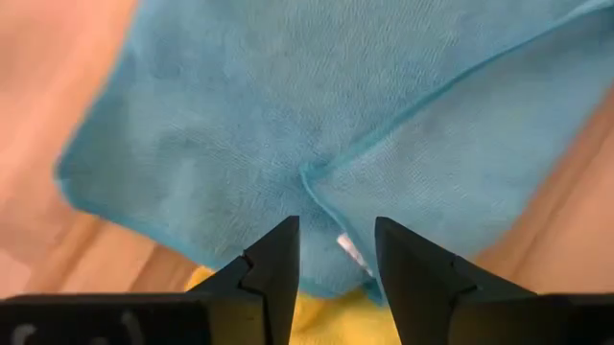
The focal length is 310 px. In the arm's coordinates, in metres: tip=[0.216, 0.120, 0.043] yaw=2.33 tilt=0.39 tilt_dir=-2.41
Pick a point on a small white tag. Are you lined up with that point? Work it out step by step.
Small white tag: pixel (343, 241)
Going straight down, the gripper lands at: (329, 217)
Gap right in the image ~ 0.008 m
Gap up in the image ~ -0.012 m
Image right, in the arm's axes = (cos(yaw), sin(yaw)) = (cos(2.33), sin(2.33)) = (-0.688, 0.725)
Image up, in the arm's axes = (-sin(yaw), cos(yaw)) = (-0.725, -0.688)
Move = gap right * image right + gap up * image up = 0.008 * (-0.688, 0.725) + (-0.012) * (-0.725, -0.688) = (0.003, 0.014) m
Target = tip + move = (0.216, 0.120) + (0.003, 0.014) = (0.219, 0.134) m
Distance to move = sqrt(0.003**2 + 0.014**2) = 0.014 m
Lined up (within 0.02 m)? 0.014 < 0.02, so yes
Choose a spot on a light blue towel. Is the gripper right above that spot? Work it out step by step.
Light blue towel: pixel (342, 111)
Going straight down, the gripper lands at: (329, 217)
Gap right in the image ~ 0.006 m
Gap up in the image ~ 0.053 m
Image right, in the arm's axes = (cos(yaw), sin(yaw)) = (cos(2.33), sin(2.33)) = (-0.688, 0.725)
Image up, in the arm's axes = (-sin(yaw), cos(yaw)) = (-0.725, -0.688)
Move = gap right * image right + gap up * image up = 0.006 * (-0.688, 0.725) + 0.053 * (-0.725, -0.688) = (-0.043, -0.032) m
Target = tip + move = (0.216, 0.120) + (-0.043, -0.032) = (0.173, 0.088) m
Distance to move = sqrt((-0.043)**2 + (-0.032)**2) = 0.054 m
Lined up (within 0.02 m)? 0.054 >= 0.02, so no
